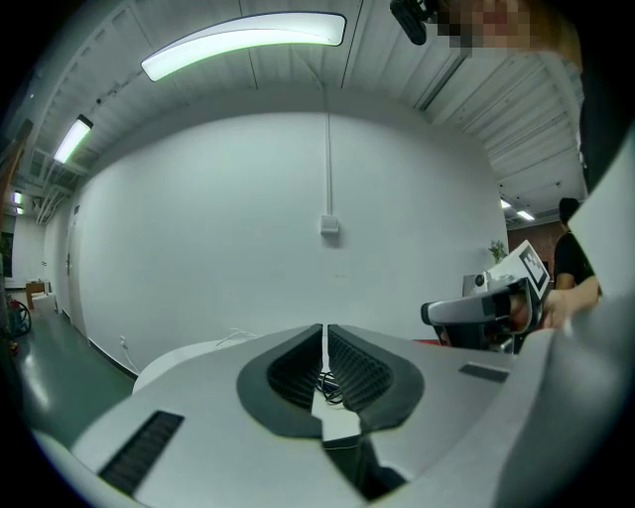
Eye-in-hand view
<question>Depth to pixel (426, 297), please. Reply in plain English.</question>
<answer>Around 80.6 centimetres.</answer>
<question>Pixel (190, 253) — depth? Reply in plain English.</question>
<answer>The depth is 70.9 centimetres.</answer>
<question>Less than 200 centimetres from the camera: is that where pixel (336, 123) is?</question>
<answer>yes</answer>
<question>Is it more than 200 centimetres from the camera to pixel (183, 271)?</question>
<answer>no</answer>
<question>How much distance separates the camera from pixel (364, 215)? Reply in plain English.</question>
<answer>The depth is 80.4 centimetres.</answer>
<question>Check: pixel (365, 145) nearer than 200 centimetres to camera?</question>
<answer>yes</answer>
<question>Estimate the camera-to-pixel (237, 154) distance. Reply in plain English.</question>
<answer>Pixel (237, 154) sits about 76.9 centimetres away.</answer>
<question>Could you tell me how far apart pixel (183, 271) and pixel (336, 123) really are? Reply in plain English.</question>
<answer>Just about 136.6 centimetres.</answer>
